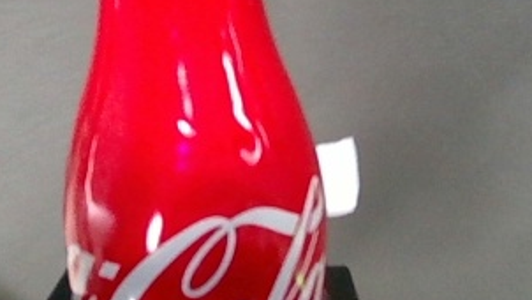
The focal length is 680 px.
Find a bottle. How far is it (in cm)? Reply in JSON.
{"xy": [196, 223], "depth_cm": 11.1}
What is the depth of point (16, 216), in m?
0.29
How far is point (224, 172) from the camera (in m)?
0.11
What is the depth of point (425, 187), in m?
0.28
